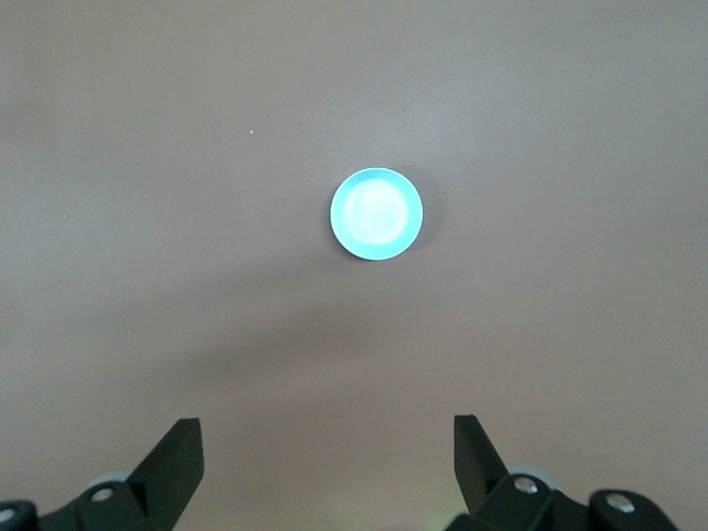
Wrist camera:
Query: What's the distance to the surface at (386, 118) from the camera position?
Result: Around 22.9 in
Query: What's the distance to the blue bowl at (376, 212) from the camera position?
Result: Around 23.5 in
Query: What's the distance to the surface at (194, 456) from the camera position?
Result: Around 5.7 in
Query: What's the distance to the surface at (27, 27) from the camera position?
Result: Around 22.2 in
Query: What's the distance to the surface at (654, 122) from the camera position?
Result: Around 22.8 in
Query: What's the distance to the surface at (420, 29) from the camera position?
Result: Around 22.1 in
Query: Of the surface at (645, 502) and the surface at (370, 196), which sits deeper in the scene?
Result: The surface at (370, 196)
